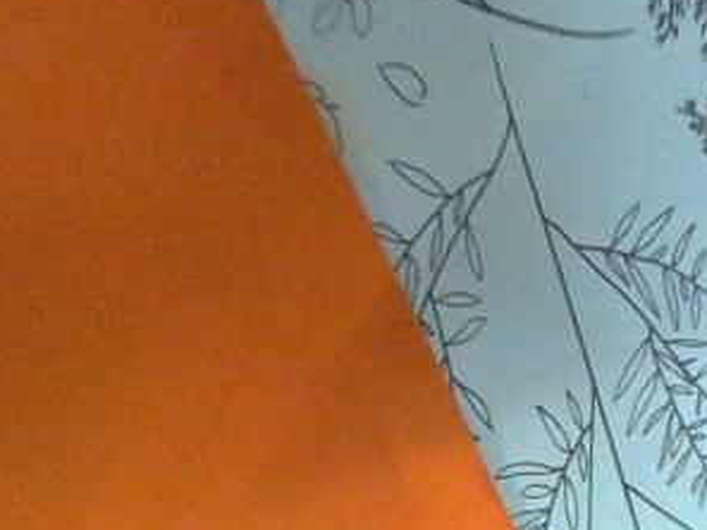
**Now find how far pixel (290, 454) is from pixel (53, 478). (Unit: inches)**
1.1 inches.

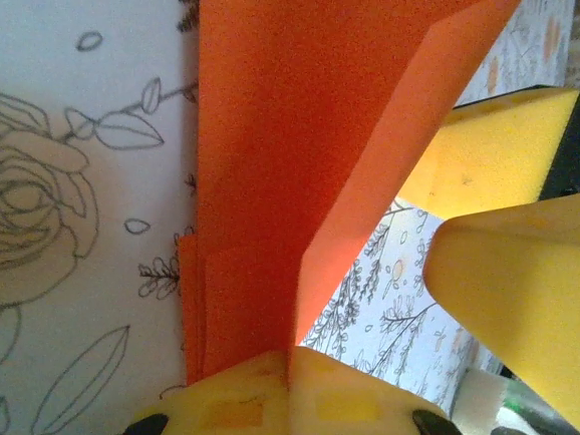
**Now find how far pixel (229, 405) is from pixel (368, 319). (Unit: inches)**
3.5 inches.

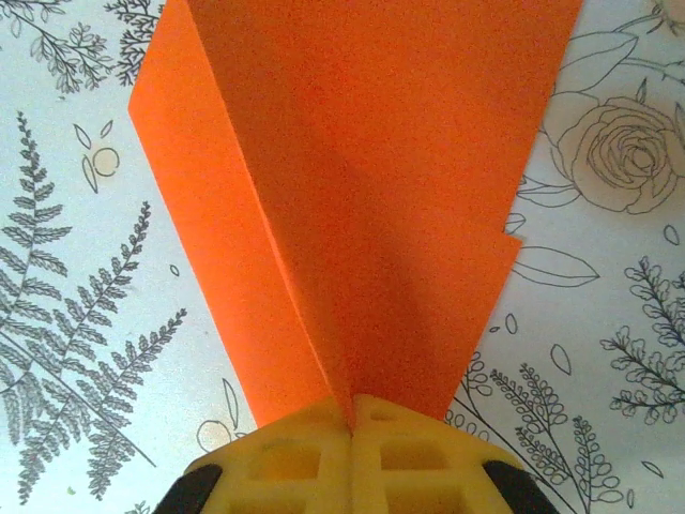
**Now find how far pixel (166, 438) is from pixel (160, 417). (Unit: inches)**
0.2 inches.

